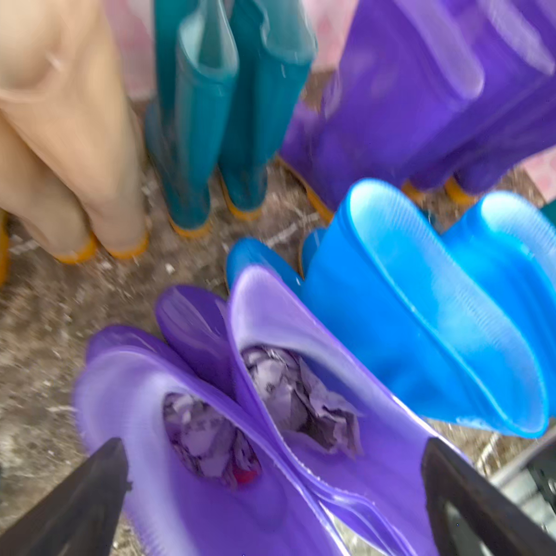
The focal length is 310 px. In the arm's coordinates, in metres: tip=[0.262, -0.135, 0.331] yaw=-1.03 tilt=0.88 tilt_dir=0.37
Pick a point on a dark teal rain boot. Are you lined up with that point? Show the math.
Dark teal rain boot: at (274, 37)
Where the gripper would land if it went straight down: (249, 440)
Gap right in the image: about 0.010 m
Gap up in the image: about 0.247 m
Image right, in the arm's axes = (cos(yaw), sin(yaw)) = (cos(-1.03), sin(-1.03)) = (0.515, -0.857)
Image up, in the arm's axes = (-sin(yaw), cos(yaw)) = (0.857, 0.515)
Move = gap right * image right + gap up * image up = 0.010 * (0.515, -0.857) + 0.247 * (0.857, 0.515) = (0.217, 0.119) m
Goal = tip + move = (0.262, -0.135) + (0.217, 0.119) = (0.479, -0.016) m
Length of the move = sqrt(0.217^2 + 0.119^2) = 0.247 m
Lined up (within 0.02 m)? 0.247 >= 0.02, so no
